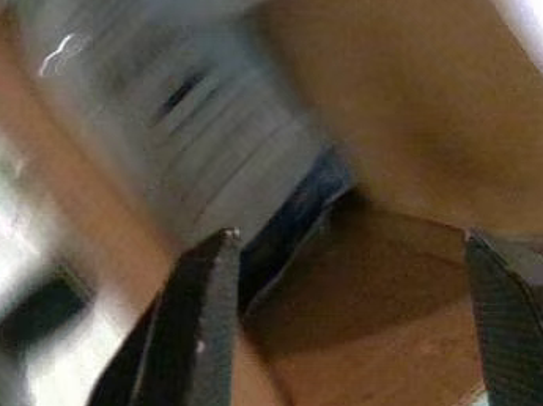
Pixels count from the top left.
What is the depth value of the spot at pixel (x=501, y=351) (inches)? Answer: The camera is separated from the spot at pixel (x=501, y=351) by 3.7 in.
From the spot at pixel (x=199, y=386), how far is the spot at pixel (x=517, y=262) (inches)? Answer: The actual distance between the spot at pixel (x=199, y=386) and the spot at pixel (x=517, y=262) is close to 1.9 in.
how far apart the spot at pixel (x=477, y=263) and the spot at pixel (x=520, y=260)
I need it in inches. Answer: The straight-line distance between the spot at pixel (x=477, y=263) and the spot at pixel (x=520, y=260) is 0.5 in.
What's the extra depth of the spot at pixel (x=477, y=263) beyond the spot at pixel (x=172, y=370) (inches)? Answer: The additional distance from the camera to the spot at pixel (x=477, y=263), beyond the spot at pixel (x=172, y=370), is 1.1 in.
Give the depth of the spot at pixel (x=517, y=262) relative to the camera. I need it in inches. Answer: The distance from the camera to the spot at pixel (x=517, y=262) is 3.6 in.
